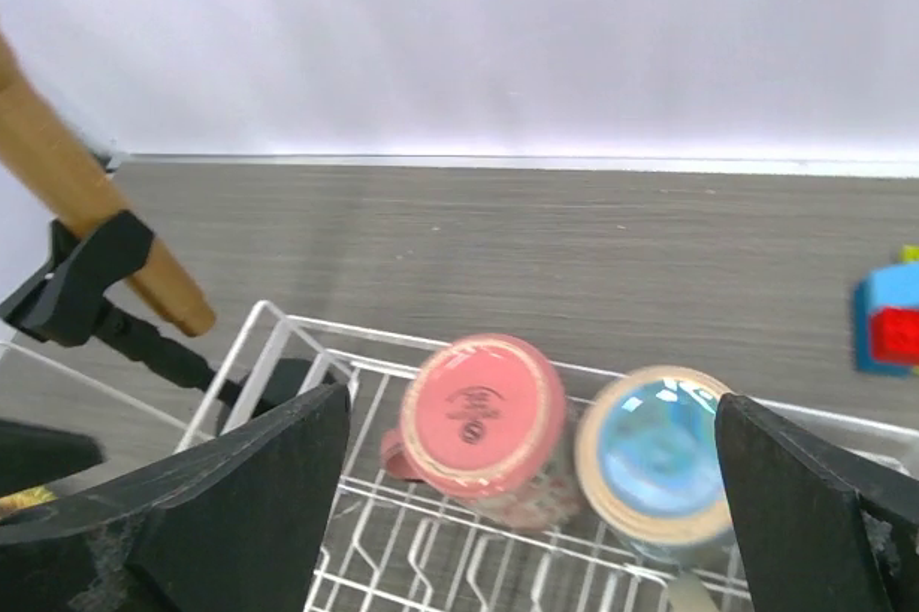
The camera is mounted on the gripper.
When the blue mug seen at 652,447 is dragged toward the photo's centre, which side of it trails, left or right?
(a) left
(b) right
b

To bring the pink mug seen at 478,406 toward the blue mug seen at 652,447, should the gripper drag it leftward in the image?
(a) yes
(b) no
b

